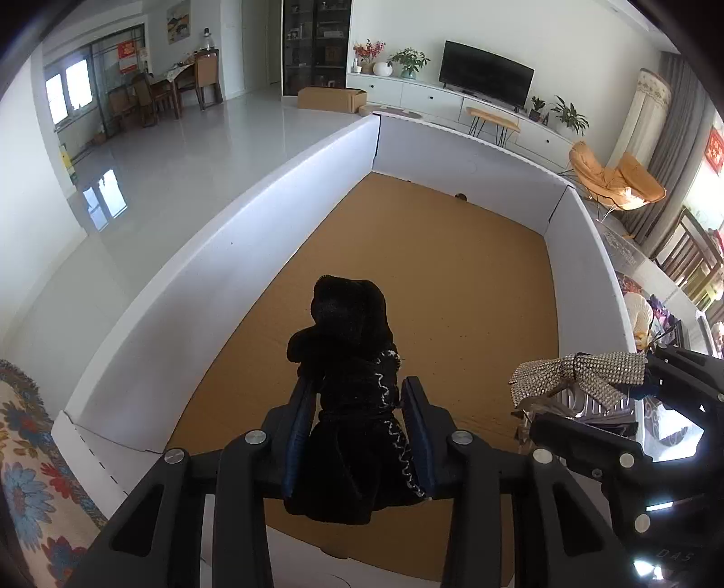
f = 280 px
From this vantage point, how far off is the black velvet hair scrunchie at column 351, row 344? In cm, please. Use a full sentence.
The camera sees the black velvet hair scrunchie at column 351, row 344 at a depth of 10.8 cm.
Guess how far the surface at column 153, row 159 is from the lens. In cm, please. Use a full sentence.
The surface at column 153, row 159 has a depth from the camera of 172.3 cm.
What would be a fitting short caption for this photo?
Robot gripper holding black fabric
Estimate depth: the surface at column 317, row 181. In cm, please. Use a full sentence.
The estimated depth of the surface at column 317, row 181 from the camera is 26.5 cm.
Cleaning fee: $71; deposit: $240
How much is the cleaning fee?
$71
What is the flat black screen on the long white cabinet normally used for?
It is used for watching shows, films and other video.
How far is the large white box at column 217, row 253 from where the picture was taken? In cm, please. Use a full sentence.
In camera coordinates, the large white box at column 217, row 253 has a depth of 17.4 cm.
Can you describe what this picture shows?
Black gripper jaws hold a dark, soft fabric item over a big white-walled box with a brown base, in a bright living room with a TV, plants and an orange-tan chair.
